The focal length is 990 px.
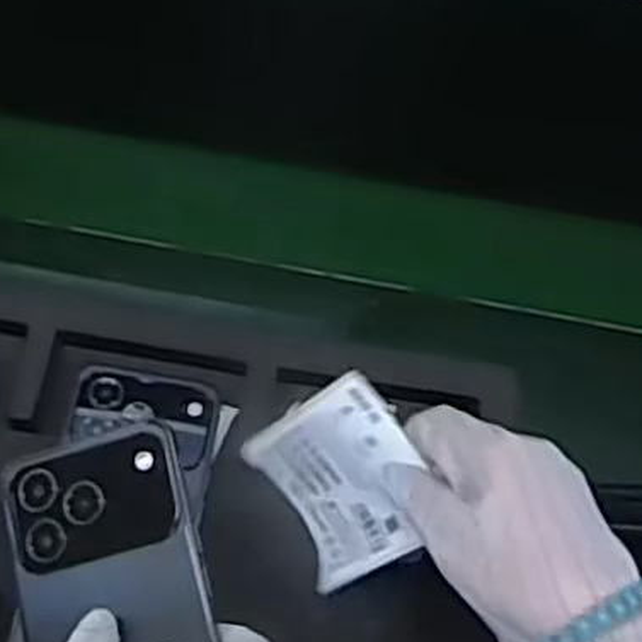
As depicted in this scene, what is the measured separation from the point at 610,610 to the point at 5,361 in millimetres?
310

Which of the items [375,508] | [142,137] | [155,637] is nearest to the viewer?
[155,637]

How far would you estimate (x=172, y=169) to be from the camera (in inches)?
36.22

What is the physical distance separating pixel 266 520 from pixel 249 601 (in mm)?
40

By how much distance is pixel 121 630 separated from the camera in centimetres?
37.0

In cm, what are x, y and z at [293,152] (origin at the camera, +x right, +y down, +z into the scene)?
(-2.7, -16.0, 94.0)

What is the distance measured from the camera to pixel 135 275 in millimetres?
814

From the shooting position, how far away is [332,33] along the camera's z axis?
91.3 centimetres

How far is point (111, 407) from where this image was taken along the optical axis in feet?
1.642

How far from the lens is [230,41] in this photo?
2.977 feet

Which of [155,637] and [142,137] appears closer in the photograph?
[155,637]

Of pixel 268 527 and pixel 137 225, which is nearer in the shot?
pixel 268 527

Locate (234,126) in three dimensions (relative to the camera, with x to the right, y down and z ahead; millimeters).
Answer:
(-82, -182, 926)

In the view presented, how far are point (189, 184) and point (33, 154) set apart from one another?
148 millimetres

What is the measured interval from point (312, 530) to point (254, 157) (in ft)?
1.714

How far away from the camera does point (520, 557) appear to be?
1.256ft

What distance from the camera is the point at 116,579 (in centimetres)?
37.9

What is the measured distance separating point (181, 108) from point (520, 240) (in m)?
0.331

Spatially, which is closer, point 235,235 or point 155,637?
point 155,637

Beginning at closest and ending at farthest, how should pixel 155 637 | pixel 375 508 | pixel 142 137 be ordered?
1. pixel 155 637
2. pixel 375 508
3. pixel 142 137

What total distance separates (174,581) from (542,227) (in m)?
0.617

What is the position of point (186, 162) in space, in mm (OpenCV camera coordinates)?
(-127, -149, 922)

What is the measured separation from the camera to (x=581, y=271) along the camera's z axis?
2.919 feet
